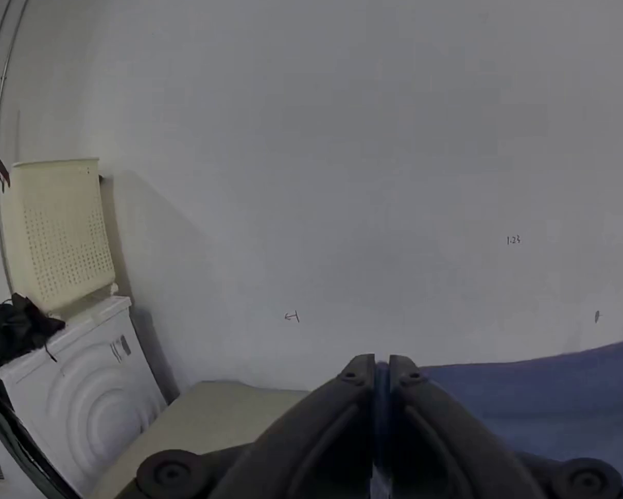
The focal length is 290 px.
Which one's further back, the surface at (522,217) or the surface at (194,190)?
surface at (194,190)

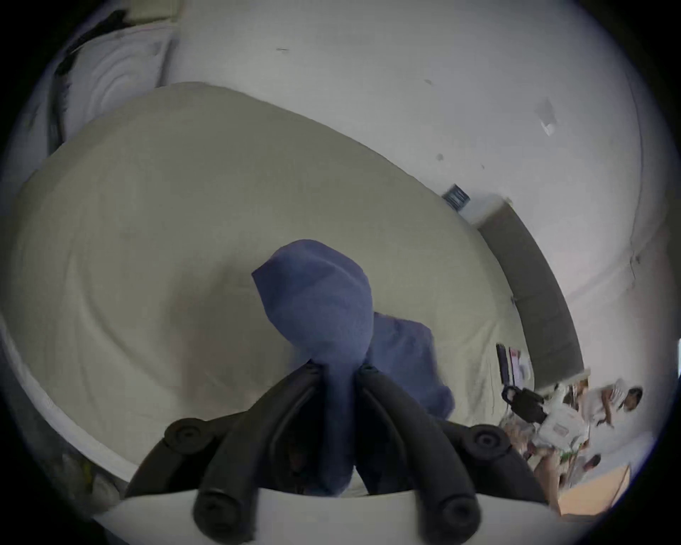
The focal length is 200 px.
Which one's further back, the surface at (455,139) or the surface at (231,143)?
surface at (455,139)

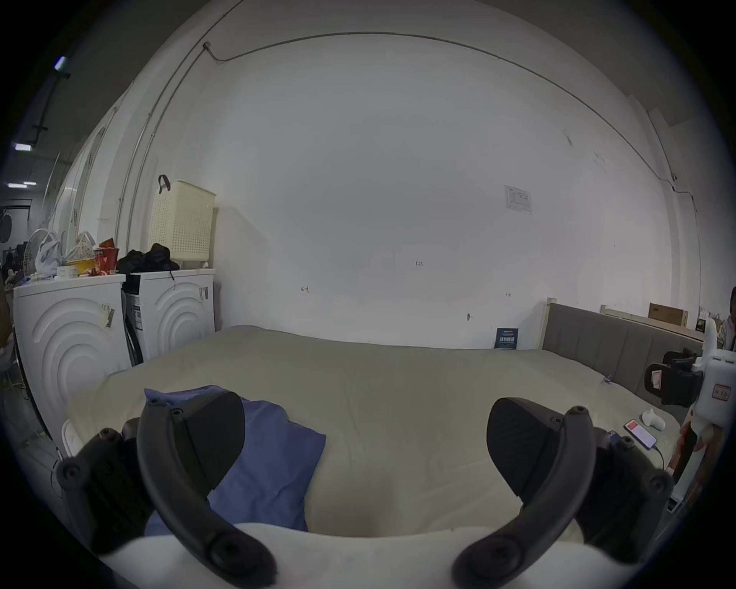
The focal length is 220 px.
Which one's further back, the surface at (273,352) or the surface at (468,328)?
surface at (468,328)

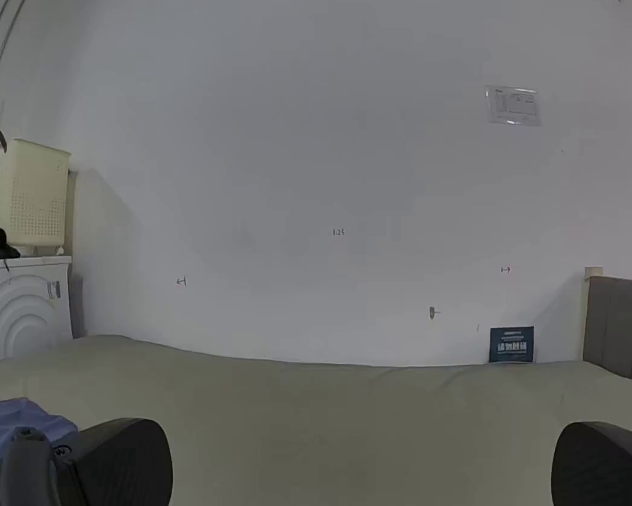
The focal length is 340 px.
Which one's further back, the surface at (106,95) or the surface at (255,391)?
surface at (106,95)

